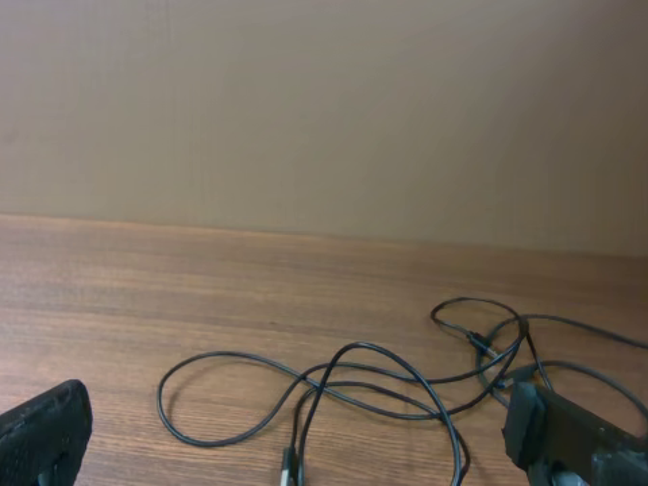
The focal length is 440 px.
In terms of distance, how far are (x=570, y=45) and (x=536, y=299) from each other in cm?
29.9

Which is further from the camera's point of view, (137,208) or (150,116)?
(137,208)

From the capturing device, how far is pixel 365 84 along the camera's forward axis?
21.41 inches

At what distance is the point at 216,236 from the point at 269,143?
14.7 cm

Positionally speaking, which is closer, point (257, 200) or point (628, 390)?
point (628, 390)

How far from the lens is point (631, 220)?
0.613 m

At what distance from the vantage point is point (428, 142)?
57.3cm

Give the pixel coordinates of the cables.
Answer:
[366, 346]

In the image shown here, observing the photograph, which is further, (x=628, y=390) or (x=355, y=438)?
(x=628, y=390)

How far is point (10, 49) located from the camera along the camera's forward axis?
0.536 m

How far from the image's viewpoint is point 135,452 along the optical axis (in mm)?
291

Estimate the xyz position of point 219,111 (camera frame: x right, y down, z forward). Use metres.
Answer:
(-0.136, -0.171, 0.563)

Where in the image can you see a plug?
(288, 467)

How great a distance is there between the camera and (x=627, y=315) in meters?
0.491

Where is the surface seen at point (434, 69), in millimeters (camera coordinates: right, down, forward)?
(133, -210, 534)

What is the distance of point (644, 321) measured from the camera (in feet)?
1.583

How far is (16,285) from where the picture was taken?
461 millimetres

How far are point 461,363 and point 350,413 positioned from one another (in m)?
0.123

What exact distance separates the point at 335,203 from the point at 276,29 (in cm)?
23.4
